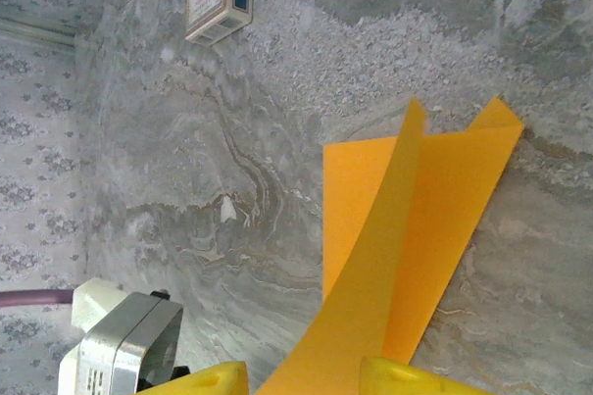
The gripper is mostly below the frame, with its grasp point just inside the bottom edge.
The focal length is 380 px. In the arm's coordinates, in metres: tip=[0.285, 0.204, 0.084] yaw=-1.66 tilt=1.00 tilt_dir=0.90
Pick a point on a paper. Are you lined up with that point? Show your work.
Paper: at (446, 222)
Going straight down, the gripper lands at: (457, 335)
Error right in the picture: about 0.001 m
Error up in the picture: about 0.039 m
Picture right, in the arm's axes = (cos(yaw), sin(yaw)) = (cos(-1.66), sin(-1.66)) = (-0.089, -0.996)
Picture up, in the arm's axes = (-sin(yaw), cos(yaw)) = (0.996, -0.089)
Move = error right * picture right + error up * picture up = 0.001 * (-0.089, -0.996) + 0.039 * (0.996, -0.089) = (0.039, -0.004) m
Goal = tip + move = (0.285, 0.204) + (0.039, -0.004) = (0.324, 0.200) m
Length of the move = sqrt(0.039^2 + (-0.004)^2) = 0.039 m
Lined up (within 0.02 m)? 0.039 >= 0.02, so no
